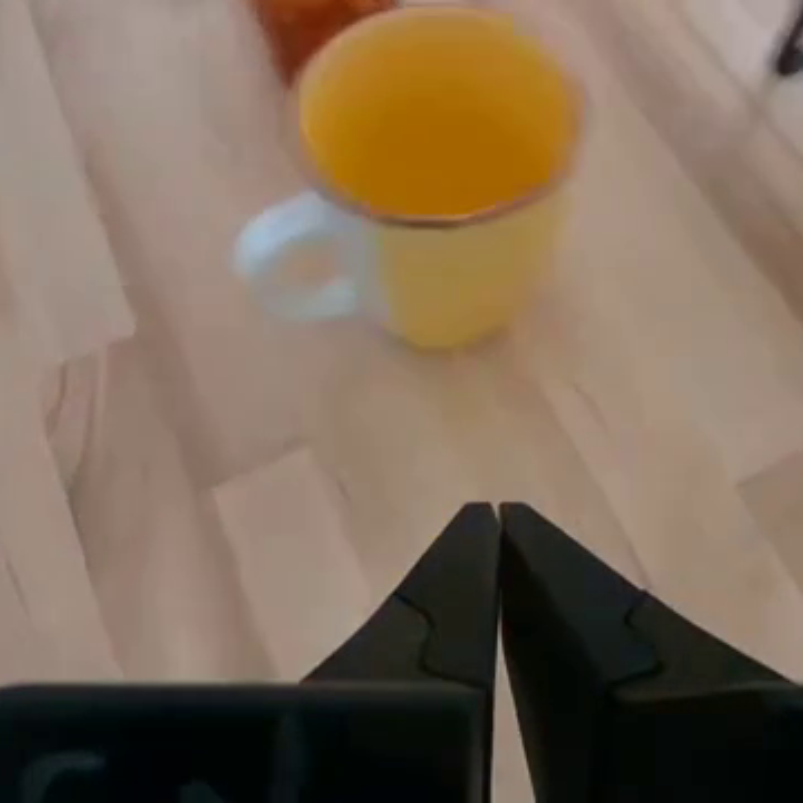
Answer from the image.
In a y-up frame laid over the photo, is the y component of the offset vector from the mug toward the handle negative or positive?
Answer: negative
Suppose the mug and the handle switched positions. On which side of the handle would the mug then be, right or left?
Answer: left
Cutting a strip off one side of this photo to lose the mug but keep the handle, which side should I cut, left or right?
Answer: right
